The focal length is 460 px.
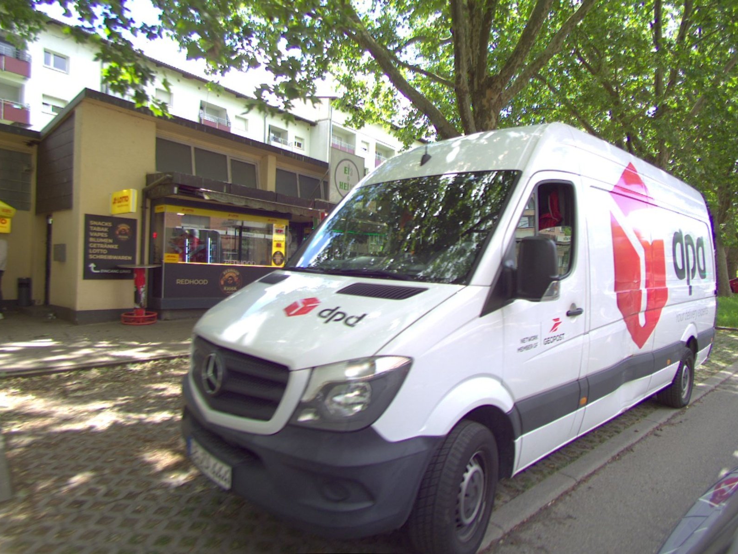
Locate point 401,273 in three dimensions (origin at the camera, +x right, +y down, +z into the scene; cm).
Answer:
(18, -2, 257)

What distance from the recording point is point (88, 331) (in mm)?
7631

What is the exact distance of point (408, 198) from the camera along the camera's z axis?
4485 millimetres

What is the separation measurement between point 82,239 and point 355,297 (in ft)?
26.3

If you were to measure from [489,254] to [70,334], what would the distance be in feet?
24.5

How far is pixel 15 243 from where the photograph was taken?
9.77 meters

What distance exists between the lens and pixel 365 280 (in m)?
2.58

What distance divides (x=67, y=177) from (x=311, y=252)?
7.55 metres

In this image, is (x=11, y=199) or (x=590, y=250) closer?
(x=590, y=250)

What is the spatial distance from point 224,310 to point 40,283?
9.75 m

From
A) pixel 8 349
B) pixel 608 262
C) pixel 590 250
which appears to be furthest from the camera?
pixel 8 349

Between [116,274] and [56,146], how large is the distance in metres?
2.97

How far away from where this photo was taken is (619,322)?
3683 mm

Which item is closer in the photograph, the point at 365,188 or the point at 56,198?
the point at 365,188

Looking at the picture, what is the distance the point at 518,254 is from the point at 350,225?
5.76 ft

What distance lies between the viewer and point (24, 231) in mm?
9885

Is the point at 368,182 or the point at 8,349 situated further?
the point at 8,349

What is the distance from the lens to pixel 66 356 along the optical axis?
5899mm

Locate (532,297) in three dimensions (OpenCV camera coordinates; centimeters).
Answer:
(90, 11, 258)

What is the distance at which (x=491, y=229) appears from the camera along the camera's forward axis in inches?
102

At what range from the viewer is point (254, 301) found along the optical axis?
268 centimetres

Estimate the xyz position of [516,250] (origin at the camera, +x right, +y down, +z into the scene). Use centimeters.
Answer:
(82, -14, 259)

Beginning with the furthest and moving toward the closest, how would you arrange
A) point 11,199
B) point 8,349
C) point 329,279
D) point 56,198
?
1. point 11,199
2. point 56,198
3. point 8,349
4. point 329,279
